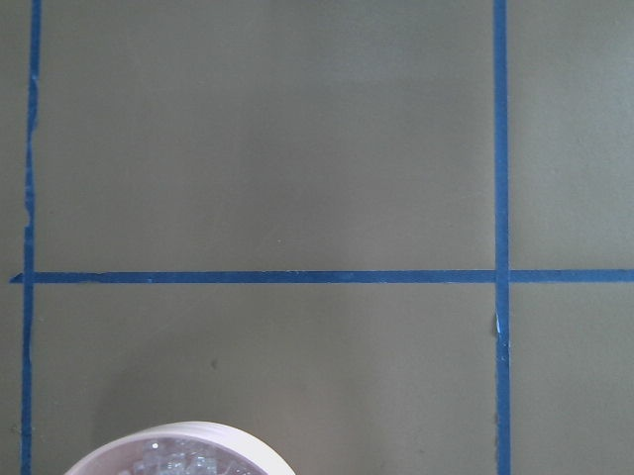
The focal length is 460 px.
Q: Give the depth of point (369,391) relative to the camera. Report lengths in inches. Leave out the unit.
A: 14.6
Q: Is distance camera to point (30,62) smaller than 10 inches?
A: No.
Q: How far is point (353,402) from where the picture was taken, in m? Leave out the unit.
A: 0.371
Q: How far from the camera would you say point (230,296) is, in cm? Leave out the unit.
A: 38.6
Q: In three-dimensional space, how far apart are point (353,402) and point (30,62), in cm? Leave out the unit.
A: 41.3
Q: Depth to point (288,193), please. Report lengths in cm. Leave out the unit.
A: 38.3
